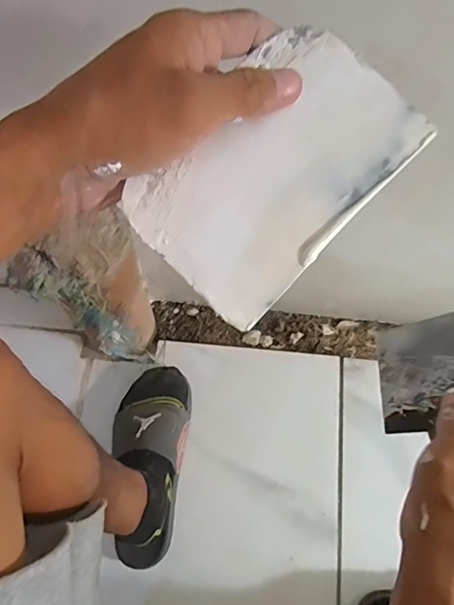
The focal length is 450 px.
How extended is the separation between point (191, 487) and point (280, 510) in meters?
0.132

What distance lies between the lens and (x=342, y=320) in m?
0.749

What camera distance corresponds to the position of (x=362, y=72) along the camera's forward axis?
0.231m

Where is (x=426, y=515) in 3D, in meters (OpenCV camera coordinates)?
(0.122, 0.131, 0.278)

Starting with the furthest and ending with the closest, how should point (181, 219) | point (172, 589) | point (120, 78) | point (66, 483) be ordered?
point (172, 589) → point (66, 483) → point (181, 219) → point (120, 78)

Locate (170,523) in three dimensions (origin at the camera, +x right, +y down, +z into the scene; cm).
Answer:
(-7.7, 30.0, 61.5)

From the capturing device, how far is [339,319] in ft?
2.463

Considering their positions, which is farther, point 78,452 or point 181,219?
point 78,452

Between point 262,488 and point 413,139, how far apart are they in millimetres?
561

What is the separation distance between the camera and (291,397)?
0.701 meters

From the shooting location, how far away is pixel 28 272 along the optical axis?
451 millimetres

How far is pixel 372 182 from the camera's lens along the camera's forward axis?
22.3 centimetres

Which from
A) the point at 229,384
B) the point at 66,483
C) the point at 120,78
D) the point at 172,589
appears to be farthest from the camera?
the point at 229,384

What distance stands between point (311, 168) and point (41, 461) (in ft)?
0.843

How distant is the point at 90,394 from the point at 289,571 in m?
0.379

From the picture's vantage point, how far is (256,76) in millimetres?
205

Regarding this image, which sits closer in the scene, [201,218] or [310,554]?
[201,218]

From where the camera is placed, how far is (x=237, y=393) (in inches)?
27.91

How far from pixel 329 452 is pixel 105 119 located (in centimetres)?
59.3

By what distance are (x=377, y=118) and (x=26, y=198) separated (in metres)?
0.172

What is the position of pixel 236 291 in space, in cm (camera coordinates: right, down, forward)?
(0.4, -0.5, 21.2)

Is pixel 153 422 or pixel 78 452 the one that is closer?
pixel 78 452

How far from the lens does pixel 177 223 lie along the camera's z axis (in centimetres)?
21.4
